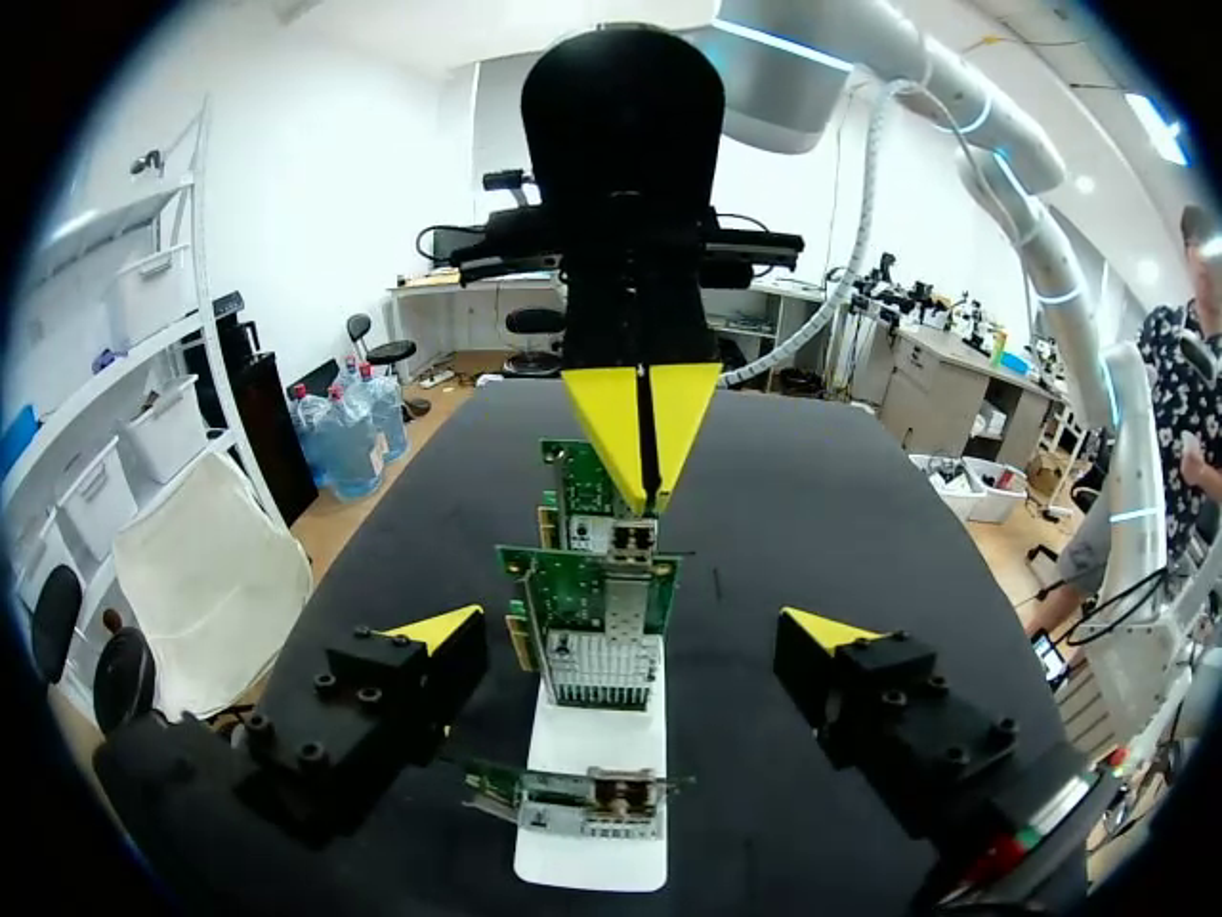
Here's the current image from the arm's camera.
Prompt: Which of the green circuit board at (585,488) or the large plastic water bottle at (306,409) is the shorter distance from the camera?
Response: The green circuit board, by the look of it.

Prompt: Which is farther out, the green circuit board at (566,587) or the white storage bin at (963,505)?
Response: The white storage bin is further away.

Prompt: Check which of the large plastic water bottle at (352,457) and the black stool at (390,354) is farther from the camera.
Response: Farther: the black stool

